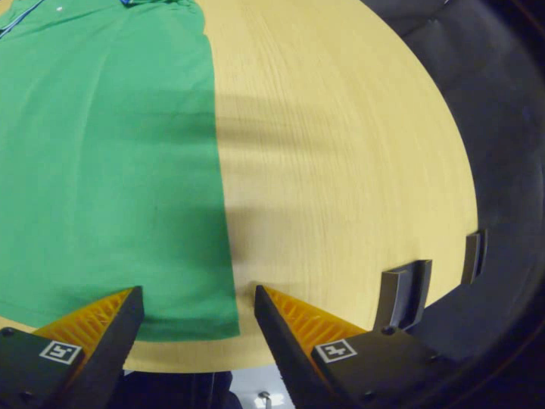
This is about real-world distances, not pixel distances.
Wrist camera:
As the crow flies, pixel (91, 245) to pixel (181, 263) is 5.8 centimeters.
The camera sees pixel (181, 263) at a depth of 13.5 centimeters.
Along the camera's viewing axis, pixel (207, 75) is 15.9 centimeters out.
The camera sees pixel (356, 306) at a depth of 17.5 centimeters.
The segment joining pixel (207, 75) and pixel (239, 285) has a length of 17.4 centimeters.
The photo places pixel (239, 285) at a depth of 14.6 centimeters.
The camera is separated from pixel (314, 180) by 17.3 centimeters.
